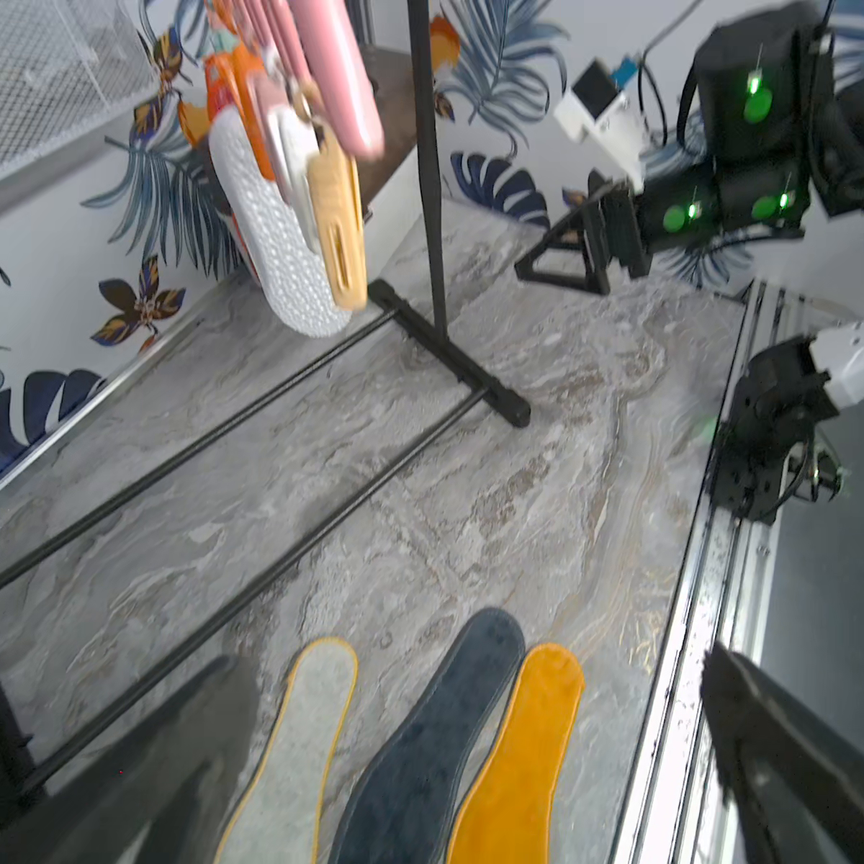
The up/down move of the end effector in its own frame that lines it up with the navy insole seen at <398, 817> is 0.379 metres down.
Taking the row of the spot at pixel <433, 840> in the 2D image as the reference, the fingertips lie above it.
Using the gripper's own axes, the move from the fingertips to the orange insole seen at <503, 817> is 0.018 metres to the right, 0.382 metres down and 0.154 metres forward.
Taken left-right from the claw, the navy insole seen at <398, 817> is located 0.069 metres to the left.
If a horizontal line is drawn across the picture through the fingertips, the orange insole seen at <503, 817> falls below it.
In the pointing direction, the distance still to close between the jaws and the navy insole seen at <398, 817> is 0.153 metres.
